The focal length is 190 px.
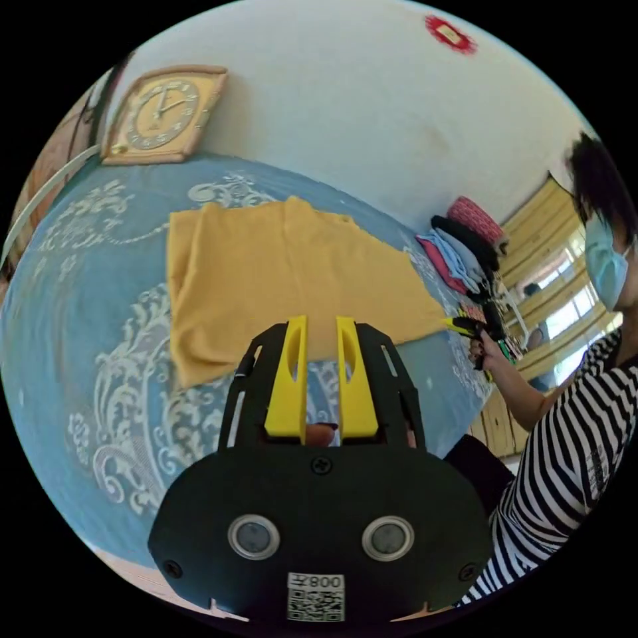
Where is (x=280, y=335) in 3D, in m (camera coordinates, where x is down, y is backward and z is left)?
(0.006, -0.103, 0.023)

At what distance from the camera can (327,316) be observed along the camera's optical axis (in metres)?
0.340

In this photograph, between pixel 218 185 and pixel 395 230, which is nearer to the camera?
pixel 218 185

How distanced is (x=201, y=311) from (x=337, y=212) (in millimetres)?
598

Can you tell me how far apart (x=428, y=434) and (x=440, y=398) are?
11.9cm

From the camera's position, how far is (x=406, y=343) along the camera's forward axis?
433mm

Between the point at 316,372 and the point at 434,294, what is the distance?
690 mm

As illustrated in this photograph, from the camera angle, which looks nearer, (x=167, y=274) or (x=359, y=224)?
(x=167, y=274)

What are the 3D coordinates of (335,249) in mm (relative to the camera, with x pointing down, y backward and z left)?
(-191, -450, -35)

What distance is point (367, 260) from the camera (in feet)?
1.680

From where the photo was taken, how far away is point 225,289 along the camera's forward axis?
0.869 feet

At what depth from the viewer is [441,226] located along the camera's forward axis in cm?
89.6

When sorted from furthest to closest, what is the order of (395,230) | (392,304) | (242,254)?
(395,230) → (392,304) → (242,254)

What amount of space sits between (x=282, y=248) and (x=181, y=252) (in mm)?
200

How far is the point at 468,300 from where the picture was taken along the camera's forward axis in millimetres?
1009

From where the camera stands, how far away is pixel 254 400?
0.071m

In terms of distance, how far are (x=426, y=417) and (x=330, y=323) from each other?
30.4 centimetres

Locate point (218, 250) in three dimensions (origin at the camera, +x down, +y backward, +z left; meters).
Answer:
(-0.132, -0.284, 0.180)

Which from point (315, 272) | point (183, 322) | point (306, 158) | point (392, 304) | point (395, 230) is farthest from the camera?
point (395, 230)

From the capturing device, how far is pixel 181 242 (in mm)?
251

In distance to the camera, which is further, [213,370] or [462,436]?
[462,436]

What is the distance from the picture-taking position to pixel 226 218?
0.329 metres

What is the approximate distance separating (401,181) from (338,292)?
91.1cm
